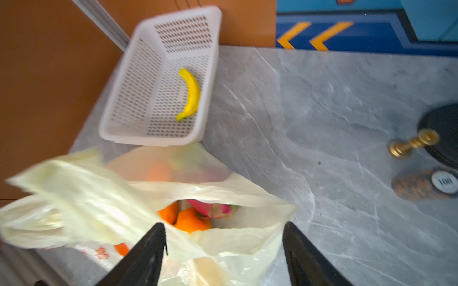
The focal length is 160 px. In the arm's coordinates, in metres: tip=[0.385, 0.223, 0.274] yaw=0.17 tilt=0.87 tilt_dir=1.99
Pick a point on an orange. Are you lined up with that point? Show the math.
Orange: pixel (189, 223)
Going straight down, the gripper lands at: (260, 214)
Gap right in the picture ≈ -0.121 m
Gap up in the picture ≈ -0.016 m
Picture right, in the arm's axes = (cos(yaw), sin(yaw)) = (cos(0.17), sin(0.17)) = (0.986, 0.169)
Picture up, in the arm's axes = (-sin(yaw), cos(yaw)) = (-0.169, 0.986)
Move = gap right * picture right + gap up * picture up = -0.121 * (0.986, 0.169) + (-0.016) * (-0.169, 0.986) = (-0.117, -0.036) m
Goal = tip + move = (0.385, 0.223) + (-0.117, -0.036) = (0.268, 0.187) m
Distance to move = sqrt((-0.117)^2 + (-0.036)^2) = 0.122 m
Lined up (within 0.02 m)? 0.122 >= 0.02, so no
